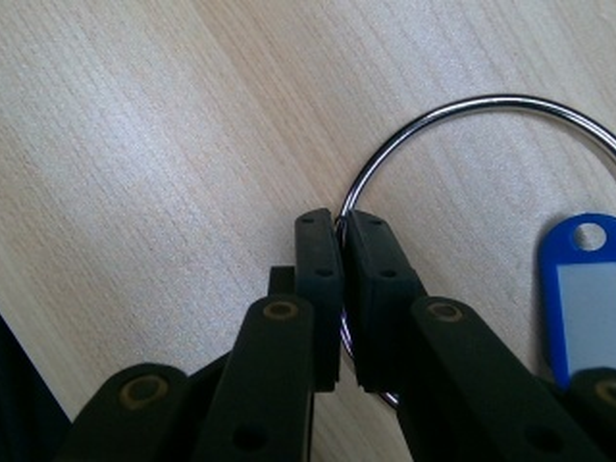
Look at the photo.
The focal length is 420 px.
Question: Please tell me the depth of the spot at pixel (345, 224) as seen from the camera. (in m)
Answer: 0.104 meters

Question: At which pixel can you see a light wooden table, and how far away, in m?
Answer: (89, 124), 0.110 meters

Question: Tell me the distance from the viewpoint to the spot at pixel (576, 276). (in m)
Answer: 0.105 meters

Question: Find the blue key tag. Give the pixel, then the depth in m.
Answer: (601, 297), 0.104 meters

